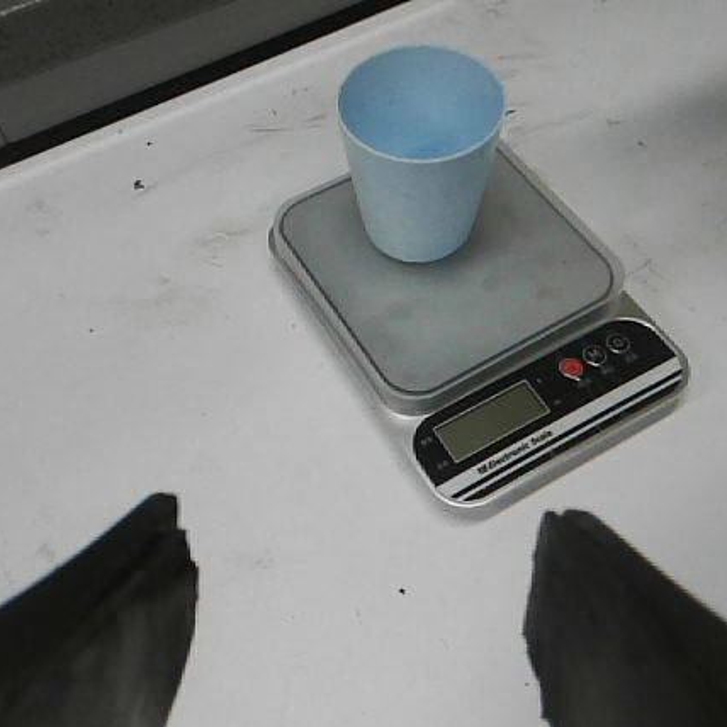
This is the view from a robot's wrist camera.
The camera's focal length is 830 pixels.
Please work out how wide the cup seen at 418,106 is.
Approximately 6.5 centimetres.
